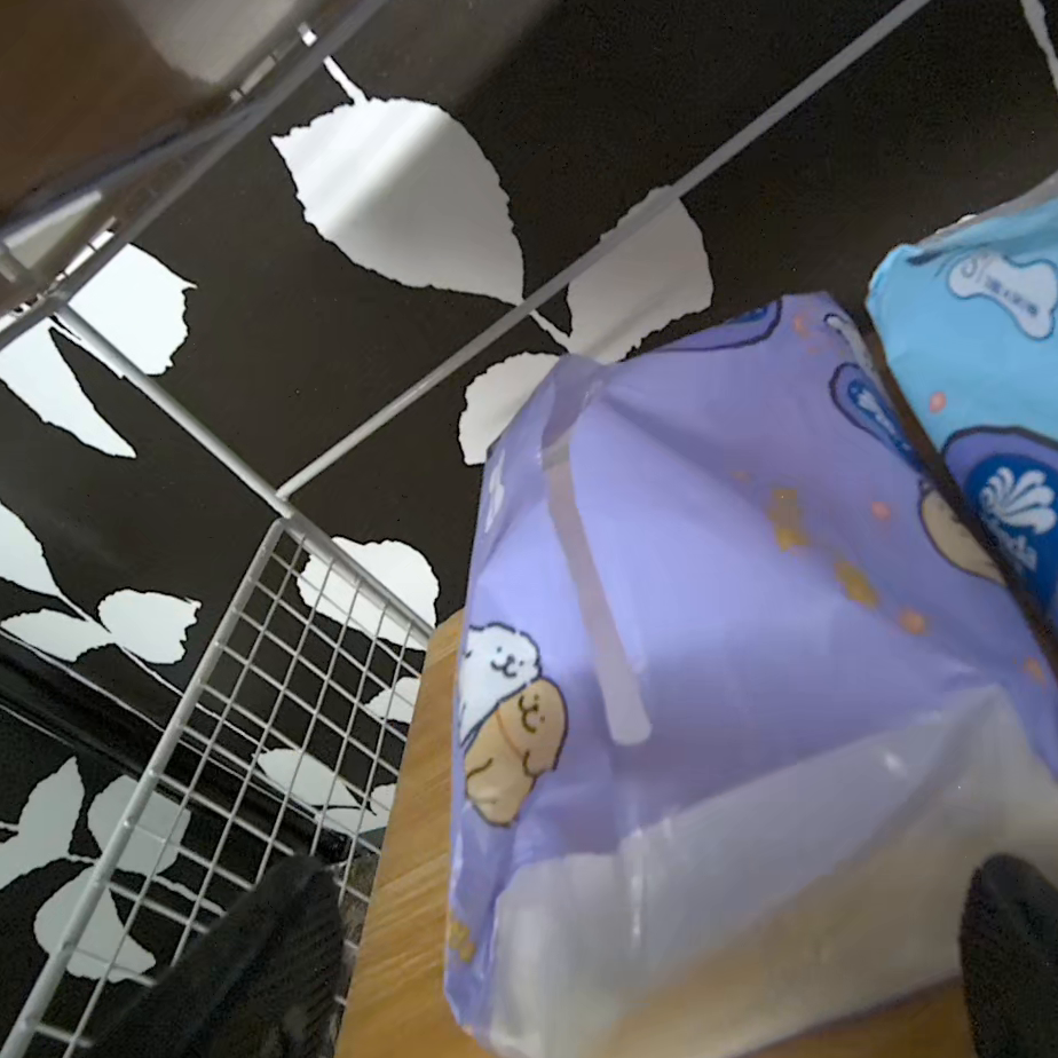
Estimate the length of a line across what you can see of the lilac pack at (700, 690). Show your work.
Physical size: about 8.7 cm
Edges: (455, 789), (997, 572)
Apparent size = sqrt((997 - 455)^2 + (789 - 572)^2) = 584 px
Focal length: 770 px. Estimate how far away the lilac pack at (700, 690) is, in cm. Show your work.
Distance = focal length * physical size / apparent size = 770 * 8.7 / 584 = 11.5 cm
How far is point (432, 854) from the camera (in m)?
0.212
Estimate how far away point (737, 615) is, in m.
0.108
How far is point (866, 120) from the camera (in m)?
0.273
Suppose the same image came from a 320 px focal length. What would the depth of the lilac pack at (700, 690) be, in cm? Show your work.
Distance = focal length * physical size / apparent size = 320 * 8.7 / 584 = 4.8 cm
